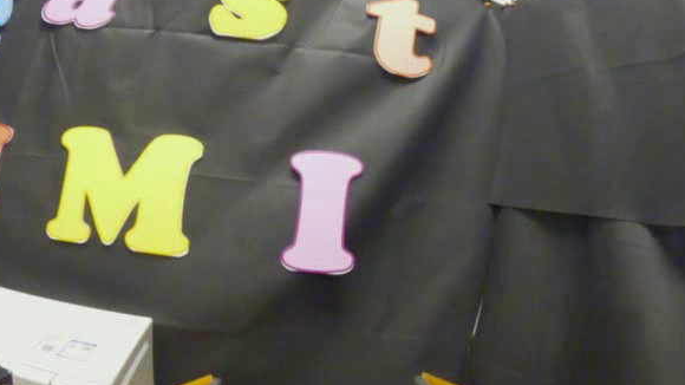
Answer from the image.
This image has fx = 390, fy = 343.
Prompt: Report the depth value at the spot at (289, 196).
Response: ~85.7 cm

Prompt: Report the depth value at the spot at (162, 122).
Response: ~77.6 cm

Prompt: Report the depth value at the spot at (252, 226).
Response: ~82.9 cm

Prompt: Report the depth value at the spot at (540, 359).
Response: ~66.8 cm

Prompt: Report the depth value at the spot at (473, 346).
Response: ~89.1 cm

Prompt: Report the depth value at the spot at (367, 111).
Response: ~91.5 cm

